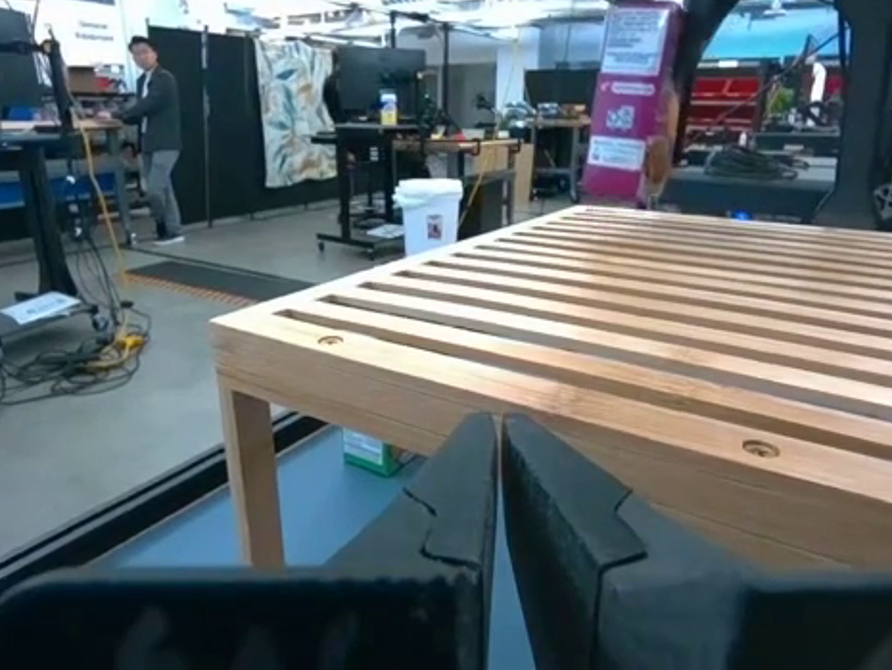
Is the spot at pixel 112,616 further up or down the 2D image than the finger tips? down
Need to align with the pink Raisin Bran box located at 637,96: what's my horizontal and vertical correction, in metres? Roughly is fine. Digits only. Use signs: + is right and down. +0.12, -0.06
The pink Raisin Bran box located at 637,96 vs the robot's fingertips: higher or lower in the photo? higher
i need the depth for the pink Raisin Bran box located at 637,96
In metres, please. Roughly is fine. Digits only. 0.41
